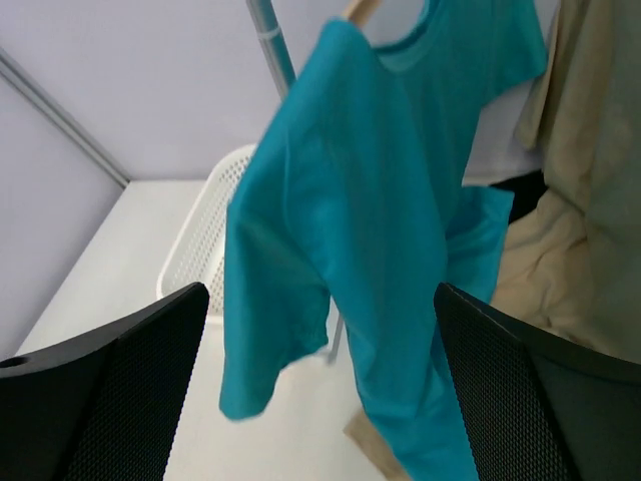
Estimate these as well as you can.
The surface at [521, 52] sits 0.464 m from the camera.
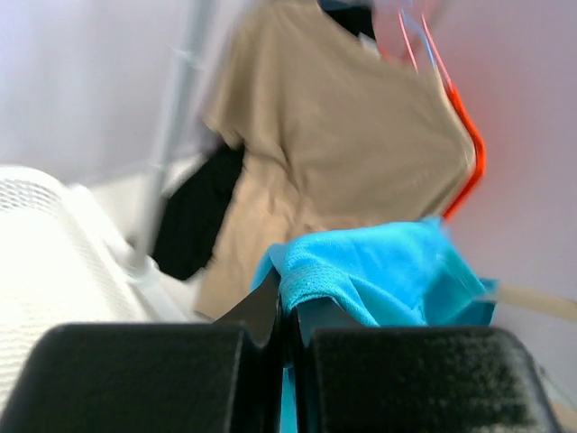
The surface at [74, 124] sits 0.518 m from the camera.
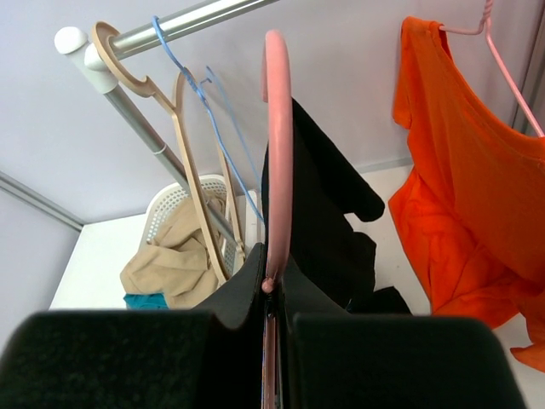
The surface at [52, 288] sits 0.963 m from the camera.
